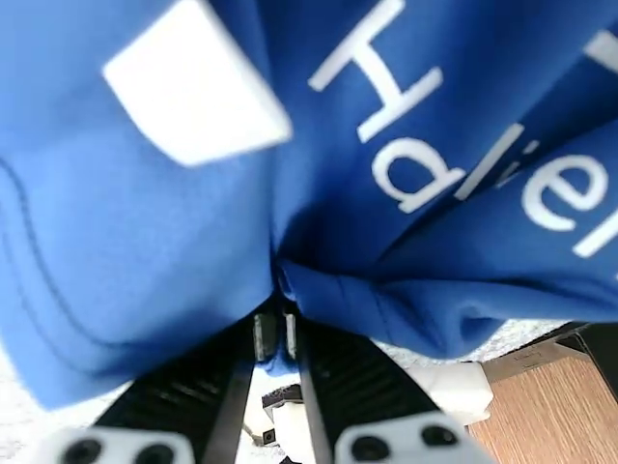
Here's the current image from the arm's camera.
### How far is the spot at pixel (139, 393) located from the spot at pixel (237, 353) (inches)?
approximately 0.9 in

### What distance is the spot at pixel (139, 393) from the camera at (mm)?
approximately 87 mm

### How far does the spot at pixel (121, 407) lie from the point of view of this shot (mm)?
approximately 83 mm

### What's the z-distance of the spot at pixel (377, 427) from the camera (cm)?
approximately 7.7 cm

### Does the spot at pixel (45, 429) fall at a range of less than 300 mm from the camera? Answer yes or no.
yes

